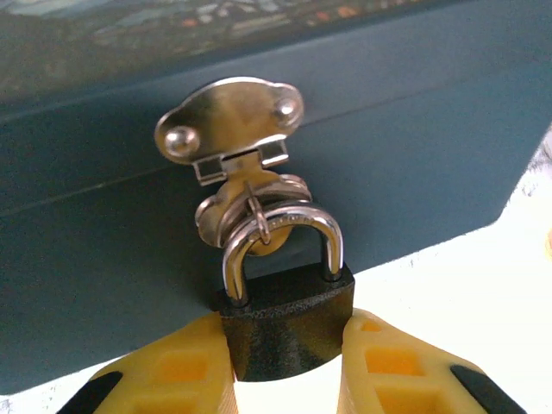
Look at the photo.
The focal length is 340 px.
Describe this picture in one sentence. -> A gripper with yellow fingers holds a black padlock that hangs from the metal latch of a dark blue box.
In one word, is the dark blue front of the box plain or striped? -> Plain
What is the distance between the camera and the dark blue box near (414, 129)? -> 68 millimeters
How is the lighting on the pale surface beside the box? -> It is very bright and looks overexposed in places.
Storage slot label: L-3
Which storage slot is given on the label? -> Slot L-3
